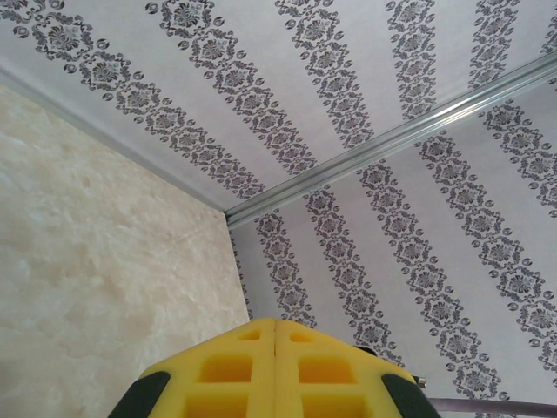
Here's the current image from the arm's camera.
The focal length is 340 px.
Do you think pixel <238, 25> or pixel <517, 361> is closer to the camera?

pixel <238, 25>

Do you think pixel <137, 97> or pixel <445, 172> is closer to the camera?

pixel <137, 97>

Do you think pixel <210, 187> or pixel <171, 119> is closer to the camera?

pixel <171, 119>

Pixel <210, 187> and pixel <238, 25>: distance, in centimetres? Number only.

37.1

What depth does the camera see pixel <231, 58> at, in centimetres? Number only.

49.1

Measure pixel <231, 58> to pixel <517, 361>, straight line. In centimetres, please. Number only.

65.7

